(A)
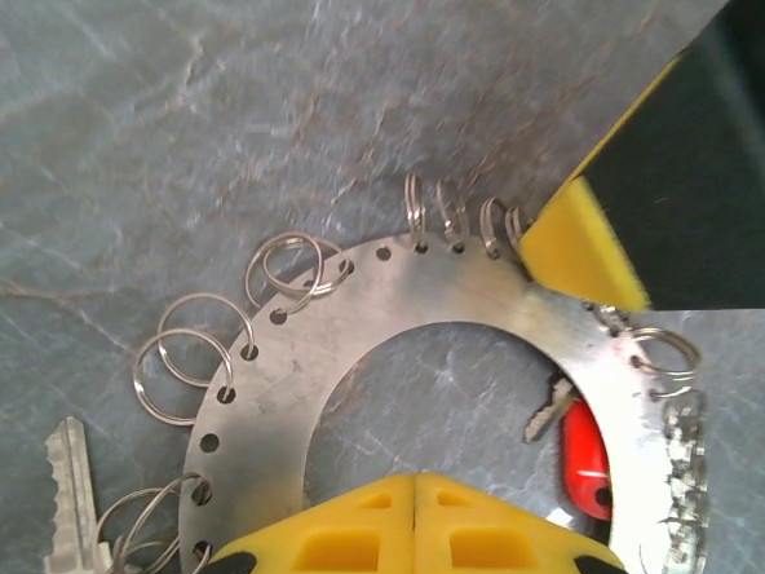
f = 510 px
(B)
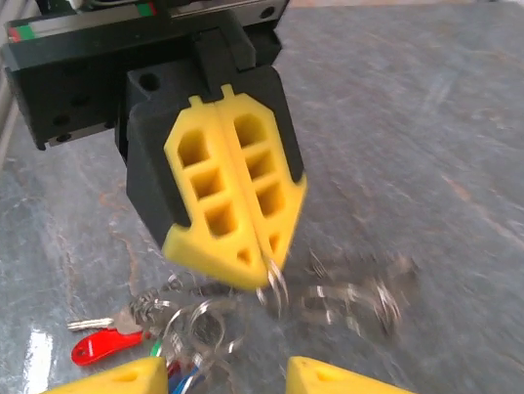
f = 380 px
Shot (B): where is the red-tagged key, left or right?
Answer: Left.
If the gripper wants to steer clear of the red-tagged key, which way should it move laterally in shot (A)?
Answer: Left.
